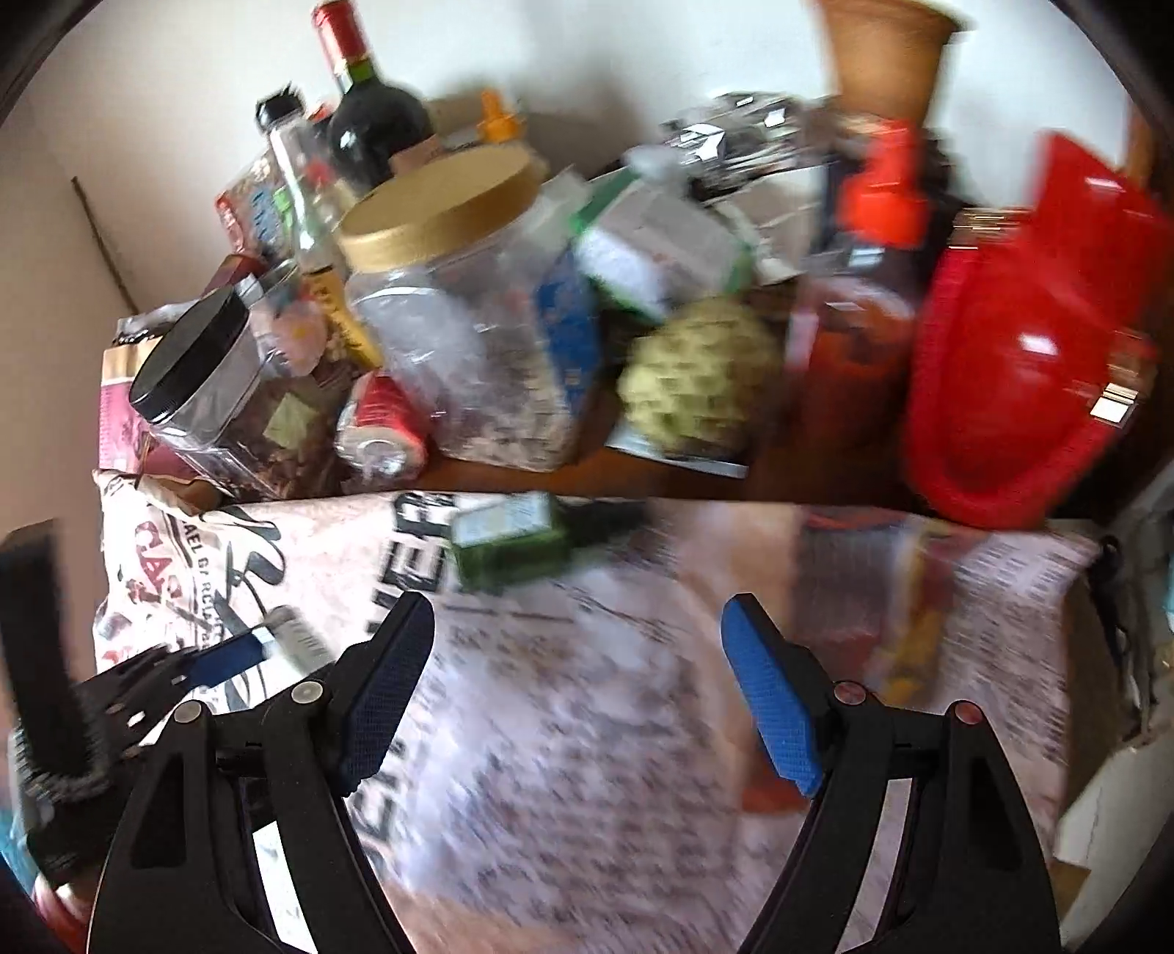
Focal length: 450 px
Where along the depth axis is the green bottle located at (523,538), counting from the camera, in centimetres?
19.9

